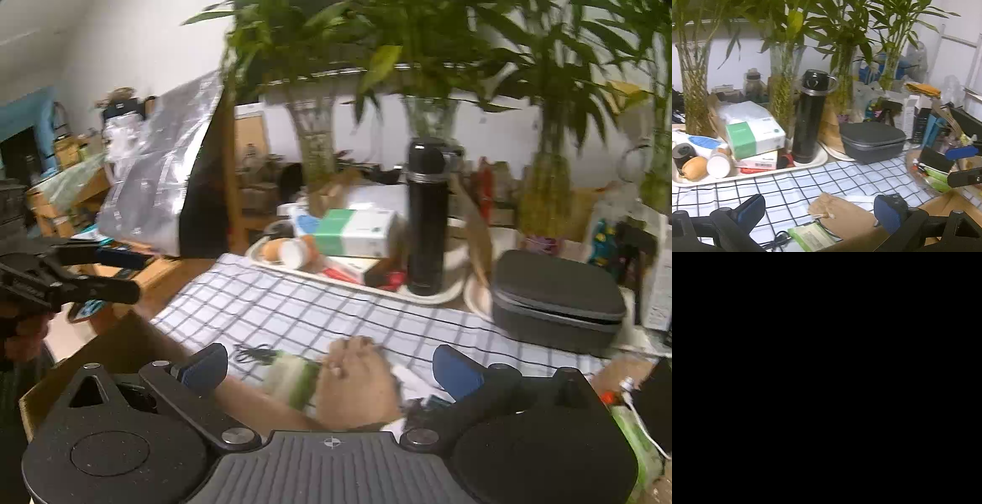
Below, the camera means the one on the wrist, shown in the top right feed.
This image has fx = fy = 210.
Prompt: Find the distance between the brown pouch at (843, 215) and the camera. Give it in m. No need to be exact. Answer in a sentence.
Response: The depth of the brown pouch at (843, 215) is 0.38 metres.

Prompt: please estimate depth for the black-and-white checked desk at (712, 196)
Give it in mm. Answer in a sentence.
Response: The distance from the camera to the black-and-white checked desk at (712, 196) is 357 millimetres.

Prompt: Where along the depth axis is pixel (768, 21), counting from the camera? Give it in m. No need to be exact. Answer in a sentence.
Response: The distance between the lens and pixel (768, 21) is 0.49 metres.

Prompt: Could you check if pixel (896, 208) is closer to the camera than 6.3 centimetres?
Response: No

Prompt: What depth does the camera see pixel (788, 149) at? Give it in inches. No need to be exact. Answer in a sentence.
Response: Pixel (788, 149) sits 21 inches from the camera.

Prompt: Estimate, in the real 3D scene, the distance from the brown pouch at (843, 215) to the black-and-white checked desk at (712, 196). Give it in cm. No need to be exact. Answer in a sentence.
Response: A straight line from the brown pouch at (843, 215) to the black-and-white checked desk at (712, 196) would be 28 centimetres long.

